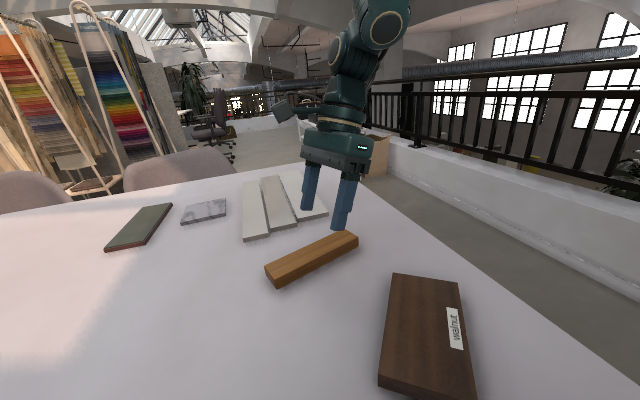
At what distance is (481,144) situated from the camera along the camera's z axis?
1356.9cm

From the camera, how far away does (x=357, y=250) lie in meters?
0.428

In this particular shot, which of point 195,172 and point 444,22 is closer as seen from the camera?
point 195,172

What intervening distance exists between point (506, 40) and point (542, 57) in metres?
5.974

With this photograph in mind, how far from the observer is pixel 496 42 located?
11.667 m

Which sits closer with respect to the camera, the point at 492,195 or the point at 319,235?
the point at 319,235

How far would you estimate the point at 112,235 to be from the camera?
22.16 inches

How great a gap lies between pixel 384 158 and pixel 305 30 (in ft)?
20.708

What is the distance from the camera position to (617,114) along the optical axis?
27.386 feet

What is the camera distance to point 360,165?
33.1 centimetres

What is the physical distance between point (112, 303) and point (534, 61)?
31.646ft

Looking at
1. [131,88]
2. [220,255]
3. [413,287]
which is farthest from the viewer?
[131,88]

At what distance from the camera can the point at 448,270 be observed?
36.5 centimetres

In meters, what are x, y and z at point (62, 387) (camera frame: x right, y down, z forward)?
(-0.271, 0.198, 0.263)

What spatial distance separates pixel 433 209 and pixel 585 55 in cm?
946.1

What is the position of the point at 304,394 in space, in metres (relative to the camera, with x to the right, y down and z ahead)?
(-0.015, 0.183, 0.236)

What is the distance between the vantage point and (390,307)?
11.48 inches

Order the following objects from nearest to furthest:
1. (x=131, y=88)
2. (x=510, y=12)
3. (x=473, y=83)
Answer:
(x=131, y=88) < (x=510, y=12) < (x=473, y=83)

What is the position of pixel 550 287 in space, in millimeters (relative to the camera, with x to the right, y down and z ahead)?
(1127, 428, 1222)

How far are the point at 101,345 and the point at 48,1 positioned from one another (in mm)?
5822

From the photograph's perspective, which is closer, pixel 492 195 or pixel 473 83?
pixel 492 195

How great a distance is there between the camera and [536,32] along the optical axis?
10.092m

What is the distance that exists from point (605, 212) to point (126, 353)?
1775mm
